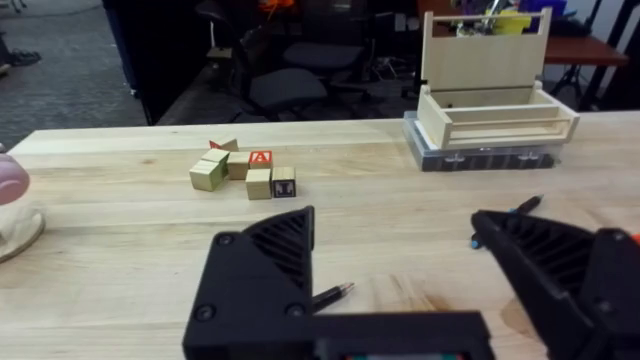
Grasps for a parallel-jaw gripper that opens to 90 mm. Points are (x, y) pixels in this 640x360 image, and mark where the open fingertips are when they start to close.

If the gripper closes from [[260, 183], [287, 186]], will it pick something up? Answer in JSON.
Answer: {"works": false, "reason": "too_narrow"}

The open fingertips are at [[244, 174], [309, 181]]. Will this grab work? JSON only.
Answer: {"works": false, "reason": "blocked"}

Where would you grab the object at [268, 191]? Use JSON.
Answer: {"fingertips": [[240, 194], [303, 178]]}

